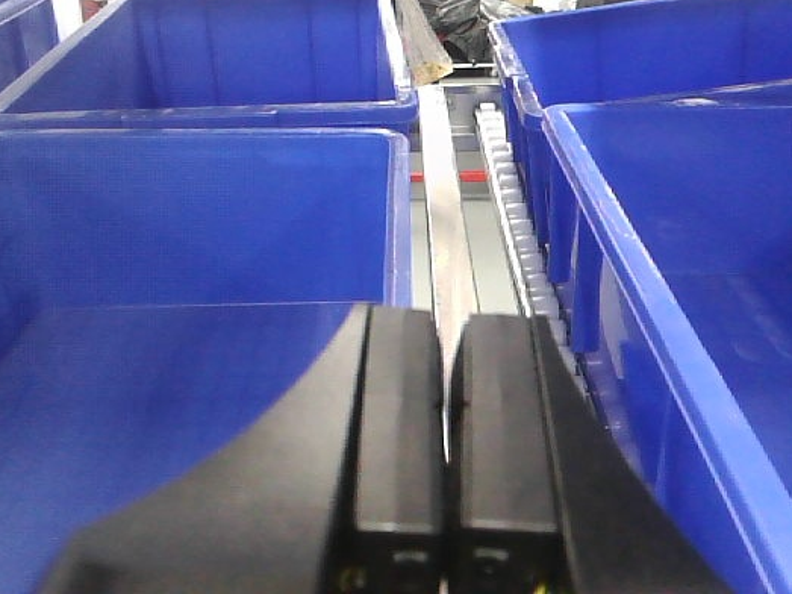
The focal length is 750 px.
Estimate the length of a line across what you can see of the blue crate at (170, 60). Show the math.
True span ≈ 35.6 cm
Opposite edges: (43, 60), (405, 62)
Apparent span = √((405 − 43)² + (62 − 60)²) = 362 px
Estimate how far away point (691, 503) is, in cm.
36.3
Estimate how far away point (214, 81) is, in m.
1.05
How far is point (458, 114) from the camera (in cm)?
113.9
